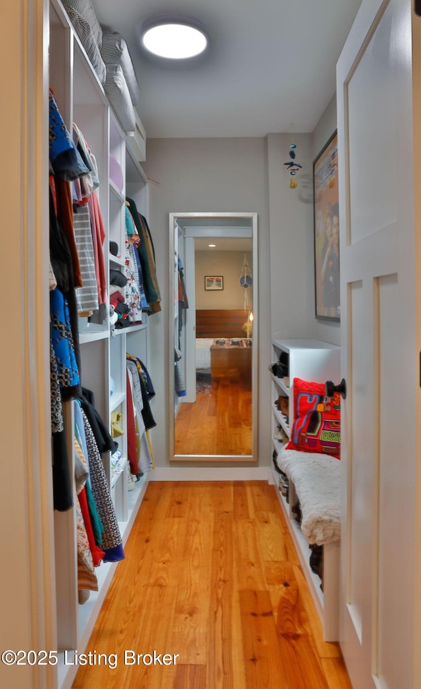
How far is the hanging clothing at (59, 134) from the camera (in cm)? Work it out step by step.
Edges: (49, 93), (87, 174)
Actual size ≈ 24.7 cm
Size in the image = √((87 - 49)² + (174 - 93)²) = 89 px
Focal length ≈ 460 px
Depth = focal length · actual size / size in the image = 460 · 24.7 / 89 = 127.7 cm
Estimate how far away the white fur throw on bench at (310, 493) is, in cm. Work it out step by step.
Edges: (309, 453), (308, 544)
Actual size ≈ 36.2 cm
Size in the image = √((309 - 308)² + (544 - 453)²) = 91 px
Depth = focal length · actual size / size in the image = 460 · 36.2 / 91 = 183.0 cm
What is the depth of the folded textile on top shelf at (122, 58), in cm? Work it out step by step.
Edges: (108, 27), (134, 105)
Actual size ≈ 34.6 cm
Size in the image = √((134 - 108)² + (105 - 27)²) = 82 px
Depth = focal length · actual size / size in the image = 460 · 34.6 / 82 = 194.1 cm
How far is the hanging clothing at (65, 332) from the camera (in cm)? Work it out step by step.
Edges: (54, 289), (69, 387)
Actual size ≈ 27.7 cm
Size in the image = √((69 - 54)² + (387 - 289)²) = 99 px
Depth = focal length · actual size / size in the image = 460 · 27.7 / 99 = 128.7 cm
